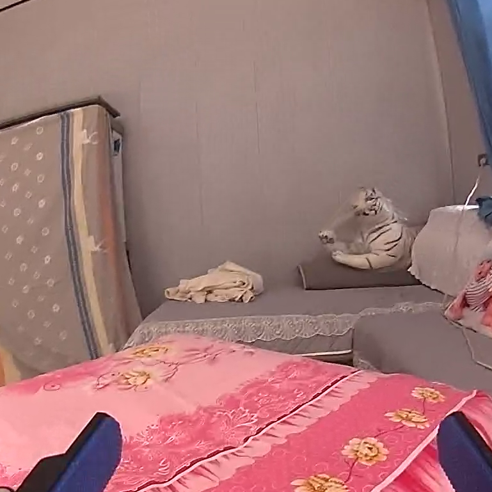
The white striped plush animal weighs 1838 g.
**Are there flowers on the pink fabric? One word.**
Yes

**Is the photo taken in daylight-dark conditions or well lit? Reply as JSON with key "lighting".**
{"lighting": "well lit"}

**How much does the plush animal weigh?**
The plush animal weighs 1838 g.

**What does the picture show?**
A room with a pink floral bedspread in front, grey cushioned seating with a white striped plush animal behind it, and a patterned cloth draped over something on the left.

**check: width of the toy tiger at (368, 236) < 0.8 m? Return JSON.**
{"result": true}

